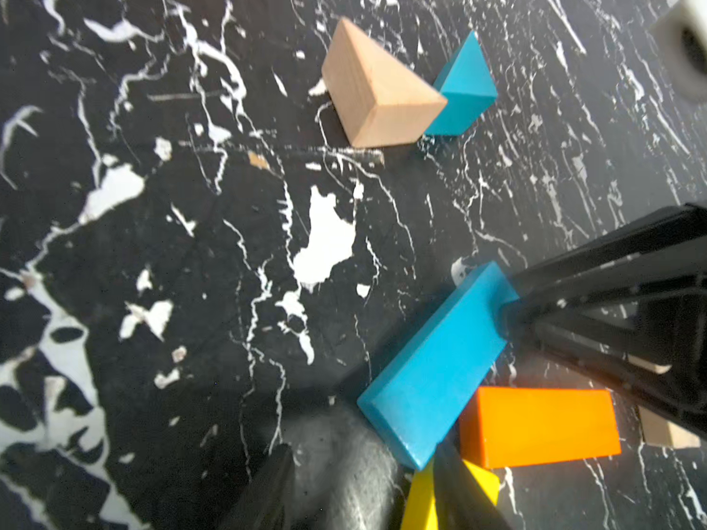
> lateral offset of the plain wood triangle at (398, 88) from the gripper fingers? Reply in plain English.
0.014 m right.
> How far forward along the gripper's axis does the plain wood triangle at (398, 88) sit relative to the gripper's fingertips? Reply in plain English.
Around 0.093 m to go.
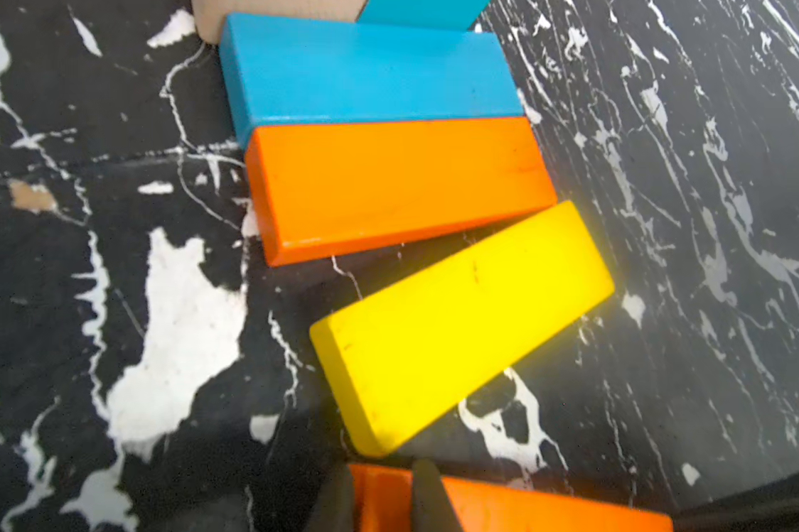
> lateral offset of the yellow bar at (421, 342) from the gripper fingers? Reply in plain English.
0.008 m right.
> How far forward along the gripper's axis does the orange bar at (365, 185) sit relative to the gripper's fingertips? Reply in plain English.
Around 0.047 m to go.
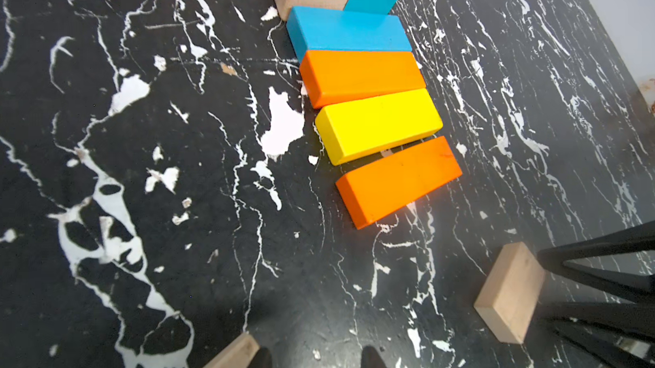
> lateral offset of the blue bar at (319, 28) from the gripper fingers? Reply in plain English.
0.001 m right.
> How far forward along the gripper's axis does the yellow bar at (363, 126) sit relative to the gripper's fingertips? Reply in plain English.
Around 0.101 m to go.
